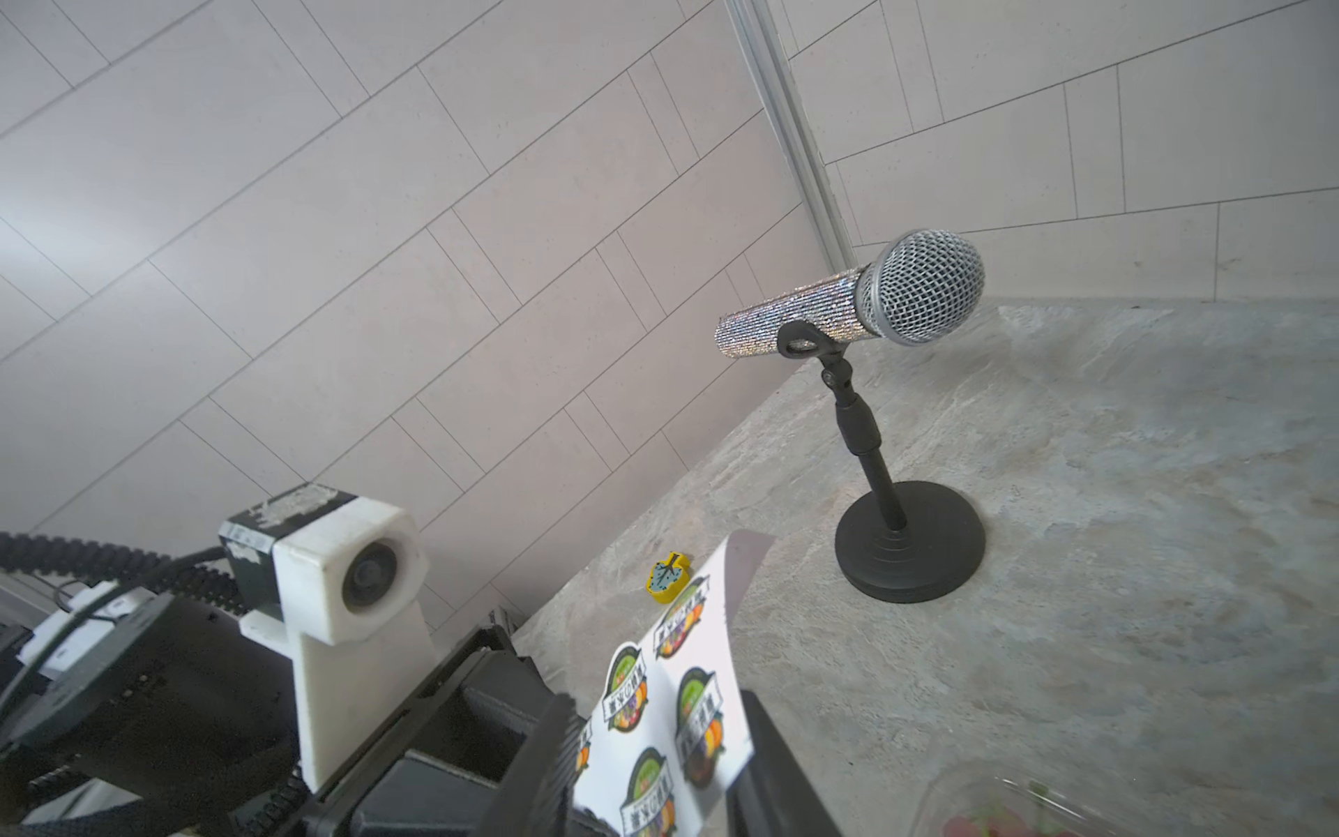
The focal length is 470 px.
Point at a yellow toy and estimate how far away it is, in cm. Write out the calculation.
Pixel: (671, 570)
Endpoints: (652, 596), (685, 556)
Size in the image = √((685 - 652)² + (596 - 556)²) = 52 px
Real size ≈ 5.6 cm
Depth = focal length × real size / size in the image = 470 × 5.6 / 52 = 50.6 cm
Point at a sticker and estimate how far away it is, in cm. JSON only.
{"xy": [625, 687], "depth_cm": 12.1}
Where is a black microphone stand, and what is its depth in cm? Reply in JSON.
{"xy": [909, 533], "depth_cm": 39.3}
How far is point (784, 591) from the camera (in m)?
0.449
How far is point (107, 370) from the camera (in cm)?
48.5
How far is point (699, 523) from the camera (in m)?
0.590
